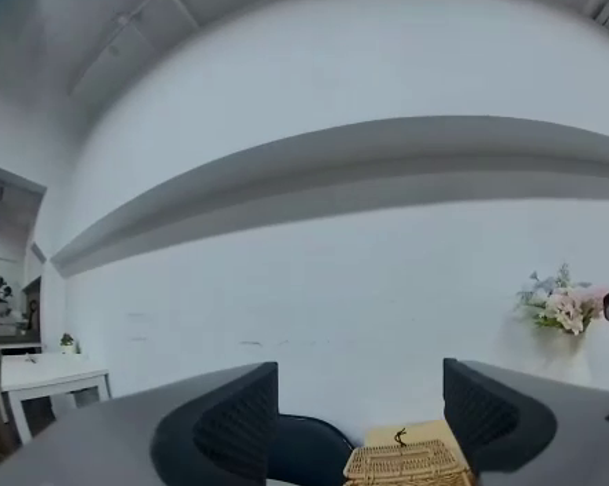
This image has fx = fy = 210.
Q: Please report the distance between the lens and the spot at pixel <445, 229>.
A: Somewhere near 45.7 cm.
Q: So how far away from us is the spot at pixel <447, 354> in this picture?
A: Roughly 38.1 cm.
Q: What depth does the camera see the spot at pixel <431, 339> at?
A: Depth: 40.5 cm.
